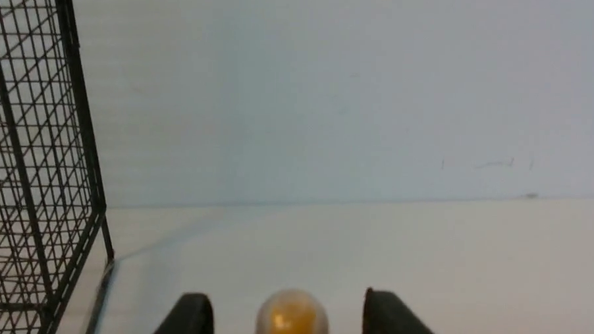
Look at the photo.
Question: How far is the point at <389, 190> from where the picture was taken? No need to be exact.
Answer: 435 mm.

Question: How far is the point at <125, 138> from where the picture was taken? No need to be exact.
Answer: 400 mm.

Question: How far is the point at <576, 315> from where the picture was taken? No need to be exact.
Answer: 351 mm.

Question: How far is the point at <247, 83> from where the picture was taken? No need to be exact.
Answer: 387 mm.

